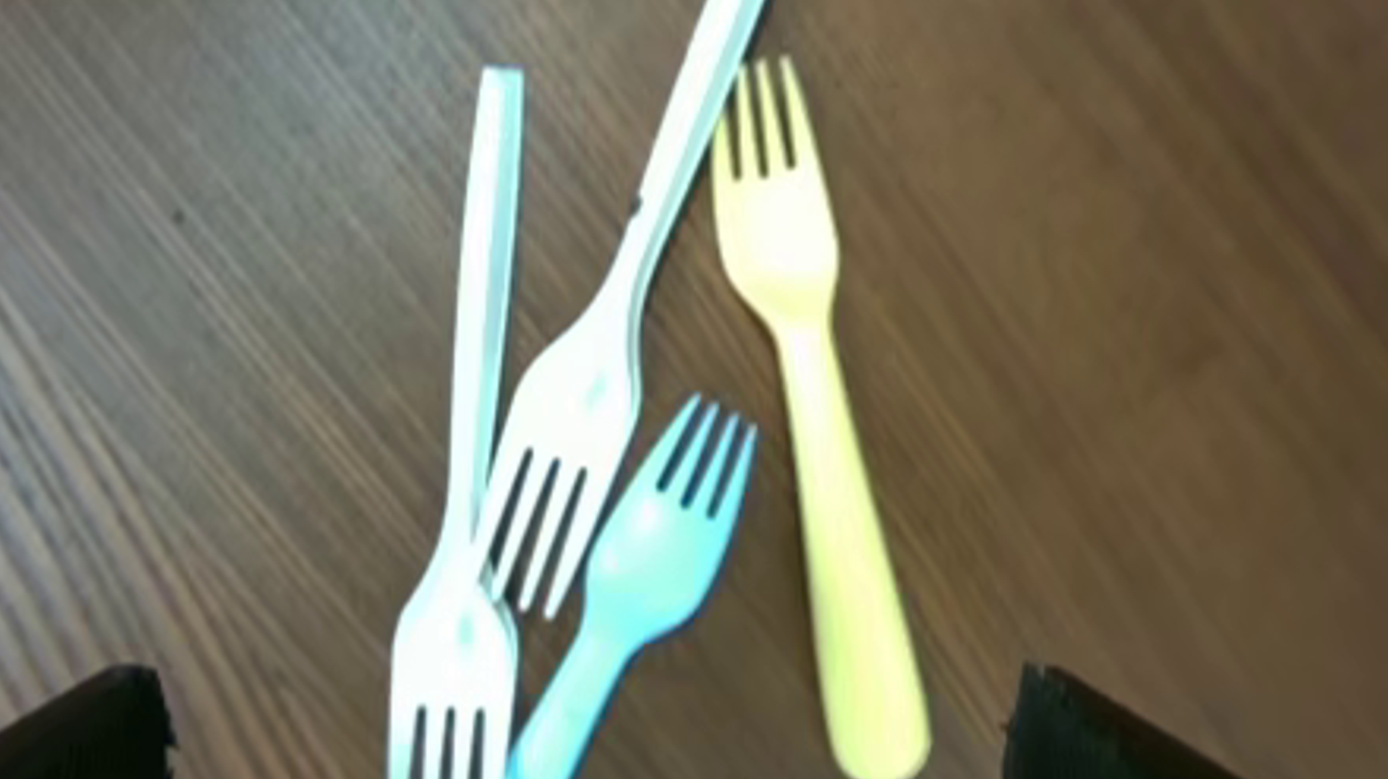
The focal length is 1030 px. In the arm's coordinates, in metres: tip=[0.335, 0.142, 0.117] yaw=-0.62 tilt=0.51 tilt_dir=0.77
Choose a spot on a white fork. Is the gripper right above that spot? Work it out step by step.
White fork: pixel (455, 626)
Going straight down, the gripper lands at: (532, 536)
Error right in the image: about -0.016 m
Error up in the image: about -0.019 m
Image right, in the arm's axes = (cos(yaw), sin(yaw)) = (cos(-0.62), sin(-0.62)) = (0.814, -0.581)
Image up, in the arm's axes = (-sin(yaw), cos(yaw)) = (0.581, 0.814)
Move = error right * image right + error up * image up = -0.016 * (0.814, -0.581) + (-0.019) * (0.581, 0.814) = (-0.024, -0.006) m
New position = tip + move = (0.335, 0.142) + (-0.024, -0.006) = (0.311, 0.136) m
Distance to move = sqrt((-0.024)^2 + (-0.006)^2) = 0.025 m
Lined up (within 0.02 m)? 0.025 >= 0.02, so no
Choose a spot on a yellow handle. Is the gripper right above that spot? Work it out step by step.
Yellow handle: pixel (878, 704)
Going straight down, the gripper lands at: (532, 536)
Error right in the image: about 0.077 m
Error up in the image: about -0.037 m
Image right, in the arm's axes = (cos(yaw), sin(yaw)) = (cos(-0.62), sin(-0.62)) = (0.814, -0.581)
Image up, in the arm's axes = (-sin(yaw), cos(yaw)) = (0.581, 0.814)
Move = error right * image right + error up * image up = 0.077 * (0.814, -0.581) + (-0.037) * (0.581, 0.814) = (0.041, -0.075) m
New position = tip + move = (0.335, 0.142) + (0.041, -0.075) = (0.376, 0.067) m
Distance to move = sqrt(0.041^2 + (-0.075)^2) = 0.085 m
Lined up (within 0.02 m)? 0.085 >= 0.02, so no
